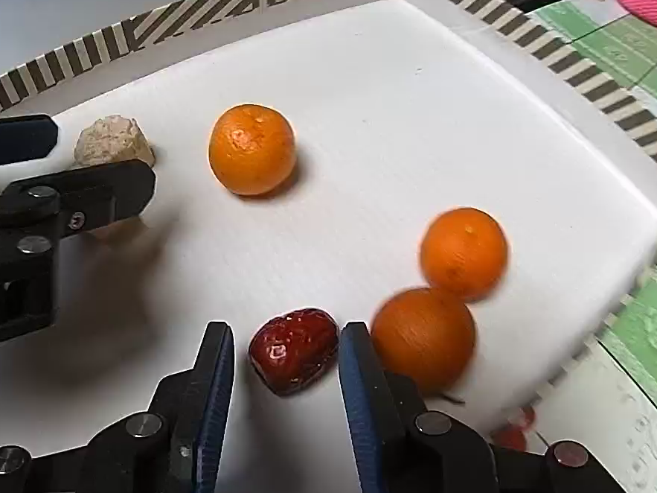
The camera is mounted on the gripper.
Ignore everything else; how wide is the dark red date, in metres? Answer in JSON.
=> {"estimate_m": 0.026}
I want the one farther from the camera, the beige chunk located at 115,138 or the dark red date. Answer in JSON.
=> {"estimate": "beige chunk"}
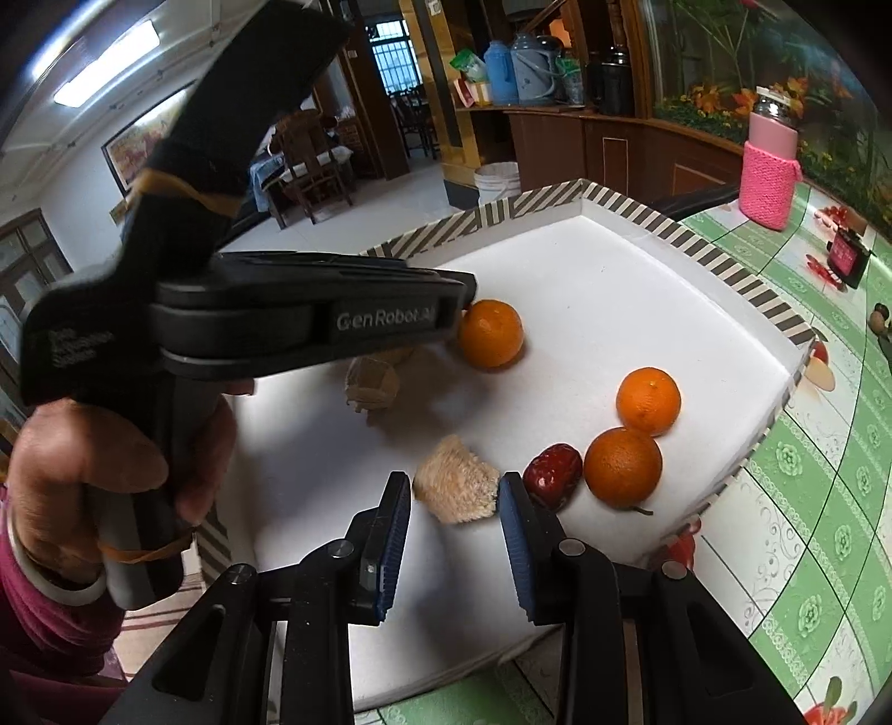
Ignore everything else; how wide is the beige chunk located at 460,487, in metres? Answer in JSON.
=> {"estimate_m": 0.033}
